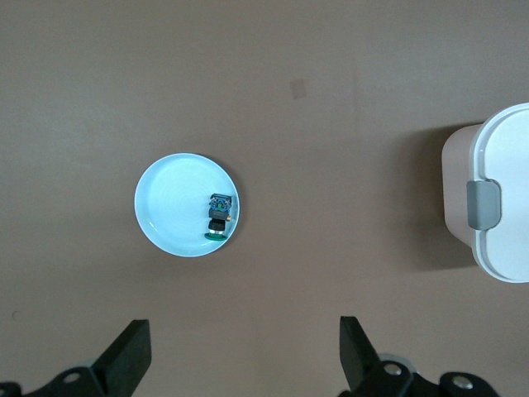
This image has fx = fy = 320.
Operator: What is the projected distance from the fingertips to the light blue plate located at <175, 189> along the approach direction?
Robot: Roughly 410 mm
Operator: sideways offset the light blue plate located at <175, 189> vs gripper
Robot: Left: 153 mm
